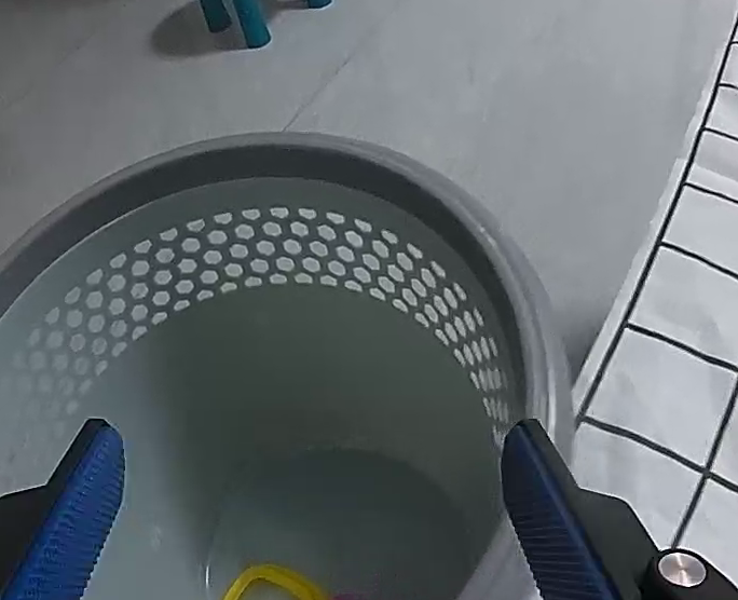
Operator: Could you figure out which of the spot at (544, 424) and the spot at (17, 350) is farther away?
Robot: The spot at (17, 350), it's more distant.
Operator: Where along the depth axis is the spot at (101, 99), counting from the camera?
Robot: Approximately 1217 millimeters.
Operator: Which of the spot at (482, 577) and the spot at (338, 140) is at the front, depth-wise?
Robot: Going with the spot at (482, 577).
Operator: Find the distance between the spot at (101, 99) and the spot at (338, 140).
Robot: About 1127 millimeters, straight-line.
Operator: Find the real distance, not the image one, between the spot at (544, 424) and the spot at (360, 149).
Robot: 139 millimeters
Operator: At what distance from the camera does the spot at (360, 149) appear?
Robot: Looks like 268 millimeters.
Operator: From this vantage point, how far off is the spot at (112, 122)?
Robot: I'd say 1158 millimeters.
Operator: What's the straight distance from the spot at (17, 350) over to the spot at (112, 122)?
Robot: Close to 992 millimeters.
